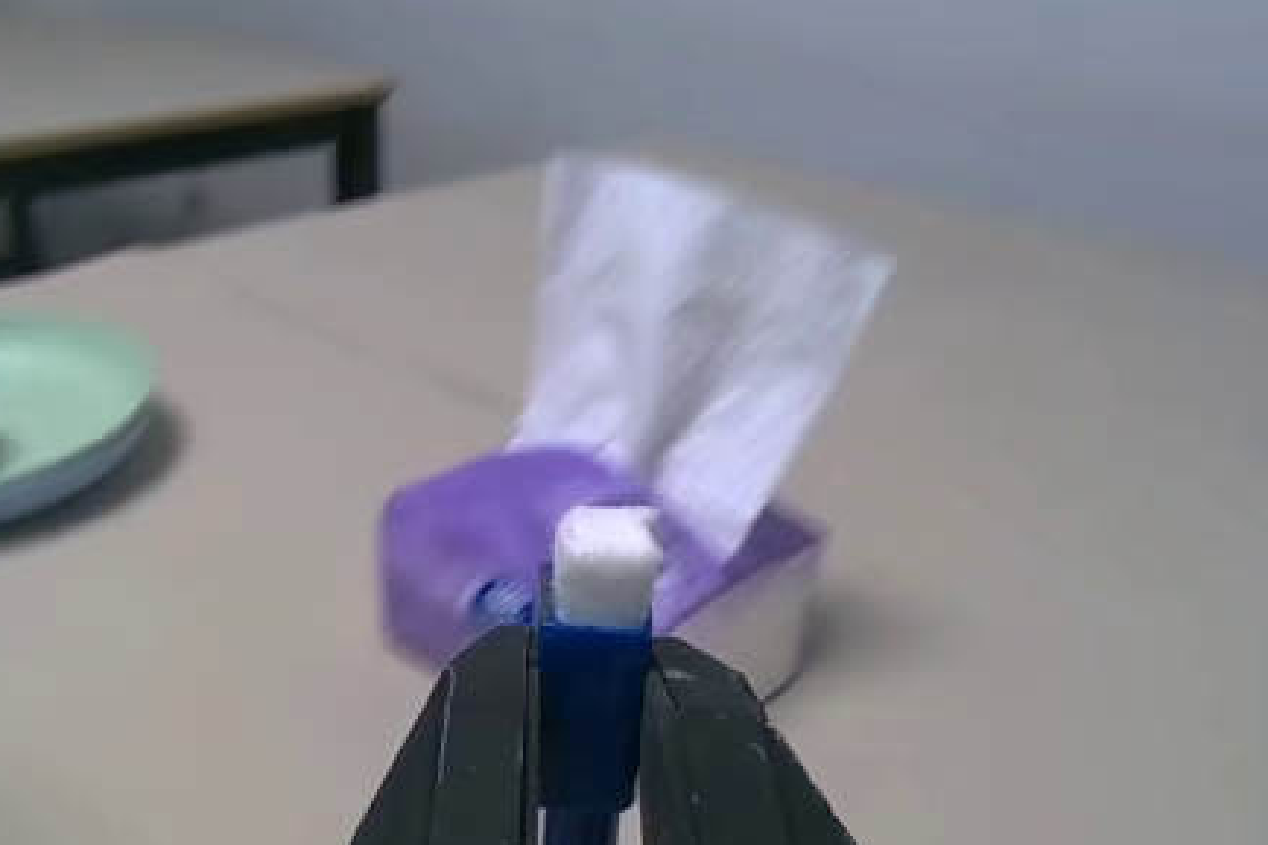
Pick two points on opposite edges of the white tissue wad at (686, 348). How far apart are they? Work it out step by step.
True size ≈ 10.1 cm
Edge pixels: (541, 275), (815, 413)
Apparent size = √((815 − 541)² + (413 − 275)²) = 307 px
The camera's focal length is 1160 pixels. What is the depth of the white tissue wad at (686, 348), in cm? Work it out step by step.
Distance = focal length × true size / apparent size = 1160 × 10.1 / 307 = 38.2 cm
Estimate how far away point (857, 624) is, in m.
0.469
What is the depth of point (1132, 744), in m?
0.406
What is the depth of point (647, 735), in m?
0.114
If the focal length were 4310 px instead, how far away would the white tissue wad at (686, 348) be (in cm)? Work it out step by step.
Distance = focal length × true size / apparent size = 4310 × 10.1 / 307 = 141.8 cm
